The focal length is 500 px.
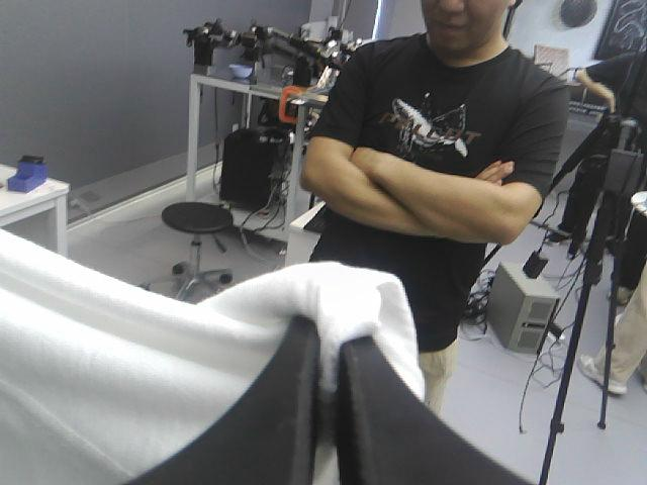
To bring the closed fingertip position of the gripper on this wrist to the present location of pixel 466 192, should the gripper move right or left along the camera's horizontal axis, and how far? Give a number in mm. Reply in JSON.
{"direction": "right", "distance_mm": 219}

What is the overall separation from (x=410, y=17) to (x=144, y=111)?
8.522 feet

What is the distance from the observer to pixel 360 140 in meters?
0.93

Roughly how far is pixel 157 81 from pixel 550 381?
295.3 centimetres

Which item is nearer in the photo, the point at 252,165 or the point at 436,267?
the point at 436,267

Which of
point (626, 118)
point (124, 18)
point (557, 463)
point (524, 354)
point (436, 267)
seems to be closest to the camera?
point (436, 267)

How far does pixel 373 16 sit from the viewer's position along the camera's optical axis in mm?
4584

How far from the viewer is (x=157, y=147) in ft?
11.95

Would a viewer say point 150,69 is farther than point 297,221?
Yes

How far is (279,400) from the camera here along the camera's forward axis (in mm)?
81

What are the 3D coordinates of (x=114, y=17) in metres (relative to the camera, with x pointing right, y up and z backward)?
(-1.217, 1.183, -2.957)

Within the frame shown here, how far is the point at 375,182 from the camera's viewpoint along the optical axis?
823 millimetres

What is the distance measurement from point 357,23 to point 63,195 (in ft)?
10.59

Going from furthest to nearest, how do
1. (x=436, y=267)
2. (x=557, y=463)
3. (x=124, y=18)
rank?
(x=124, y=18), (x=557, y=463), (x=436, y=267)

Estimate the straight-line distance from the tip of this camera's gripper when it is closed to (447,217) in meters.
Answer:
0.68

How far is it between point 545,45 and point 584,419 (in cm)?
330.8

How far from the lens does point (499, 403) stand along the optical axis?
2034 millimetres

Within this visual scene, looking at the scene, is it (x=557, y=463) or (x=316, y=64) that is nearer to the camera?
(x=557, y=463)

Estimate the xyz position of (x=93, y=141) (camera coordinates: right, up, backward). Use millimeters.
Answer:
(-1419, 479, -3123)

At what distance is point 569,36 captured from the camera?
419.0 cm

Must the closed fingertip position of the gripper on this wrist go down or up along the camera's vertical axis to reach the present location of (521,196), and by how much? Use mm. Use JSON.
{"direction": "up", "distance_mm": 67}

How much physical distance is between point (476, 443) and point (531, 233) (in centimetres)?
177.8

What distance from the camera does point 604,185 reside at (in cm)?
135.9

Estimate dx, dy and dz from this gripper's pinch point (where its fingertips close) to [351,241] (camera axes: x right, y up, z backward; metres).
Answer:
(0.056, -0.013, -0.857)

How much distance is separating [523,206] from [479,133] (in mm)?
152

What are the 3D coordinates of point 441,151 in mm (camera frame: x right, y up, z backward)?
(205, 117, -860)

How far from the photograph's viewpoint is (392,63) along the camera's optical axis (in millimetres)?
888
